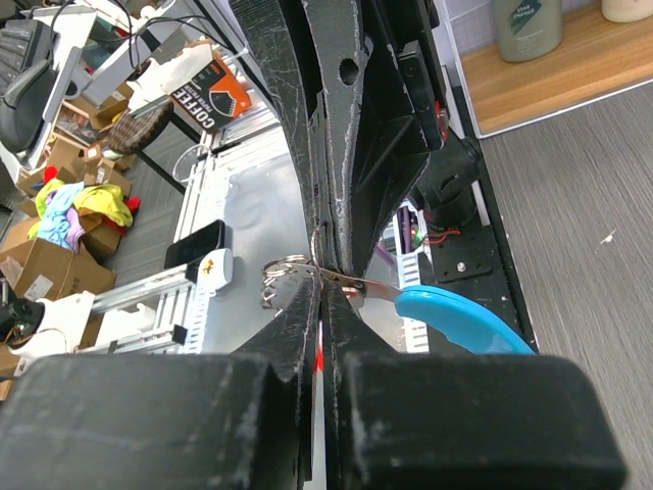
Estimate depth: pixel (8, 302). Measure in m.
0.700 m or so.
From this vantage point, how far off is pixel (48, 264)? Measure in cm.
Its depth is about 195.5 cm.
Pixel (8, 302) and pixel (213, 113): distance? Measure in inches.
Best guess: 21.8 in.
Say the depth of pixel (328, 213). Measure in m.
About 0.157 m from the camera.
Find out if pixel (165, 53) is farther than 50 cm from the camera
yes
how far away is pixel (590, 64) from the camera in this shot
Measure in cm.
Estimated at 54.5 cm.
